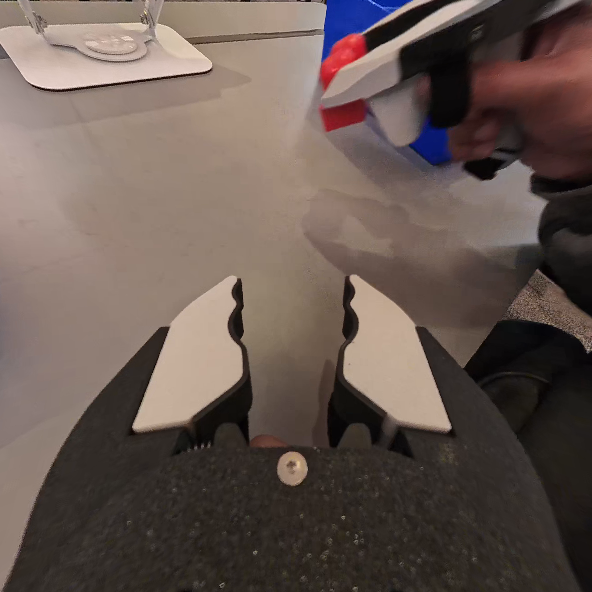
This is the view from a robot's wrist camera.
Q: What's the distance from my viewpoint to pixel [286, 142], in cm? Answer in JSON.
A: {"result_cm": 30.8}
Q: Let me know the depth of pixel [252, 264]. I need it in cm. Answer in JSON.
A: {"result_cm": 21.1}
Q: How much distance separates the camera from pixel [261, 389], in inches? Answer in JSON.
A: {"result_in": 6.4}
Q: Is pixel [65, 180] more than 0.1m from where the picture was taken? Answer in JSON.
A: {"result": true}
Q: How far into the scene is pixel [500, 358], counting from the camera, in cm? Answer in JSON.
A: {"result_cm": 28.3}
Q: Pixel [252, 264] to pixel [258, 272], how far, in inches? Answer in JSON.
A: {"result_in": 0.4}
